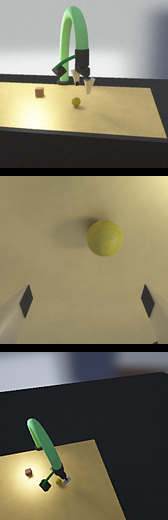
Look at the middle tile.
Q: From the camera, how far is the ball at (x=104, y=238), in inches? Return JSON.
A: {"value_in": 5.7}
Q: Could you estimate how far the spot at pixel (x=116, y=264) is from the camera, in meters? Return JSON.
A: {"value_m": 0.218}
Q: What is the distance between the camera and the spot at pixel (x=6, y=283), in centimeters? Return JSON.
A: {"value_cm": 21.3}
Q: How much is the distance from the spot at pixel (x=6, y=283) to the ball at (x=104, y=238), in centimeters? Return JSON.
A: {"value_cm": 15.7}
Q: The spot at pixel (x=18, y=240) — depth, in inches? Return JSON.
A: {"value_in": 6.9}
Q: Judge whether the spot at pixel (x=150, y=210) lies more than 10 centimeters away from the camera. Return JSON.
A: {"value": true}
